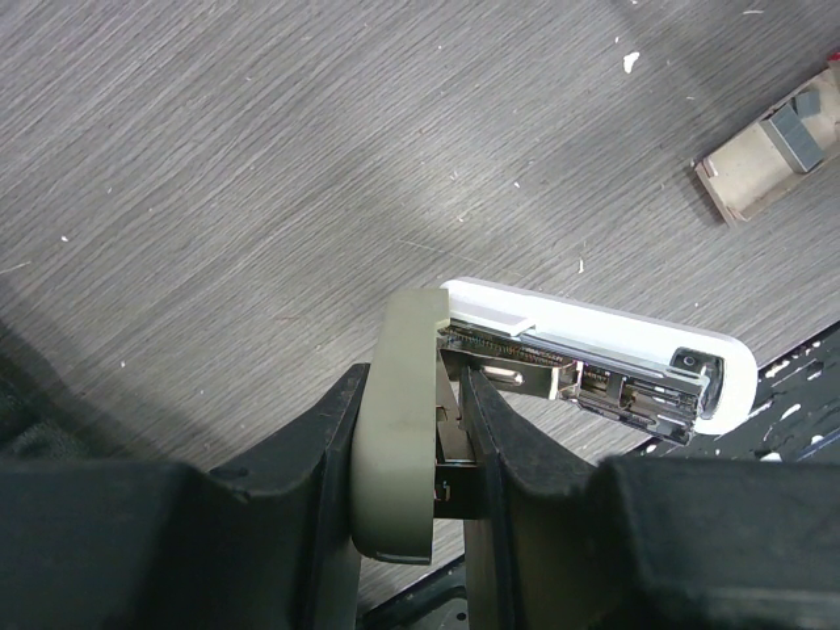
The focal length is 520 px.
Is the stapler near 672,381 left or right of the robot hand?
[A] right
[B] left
[A] right

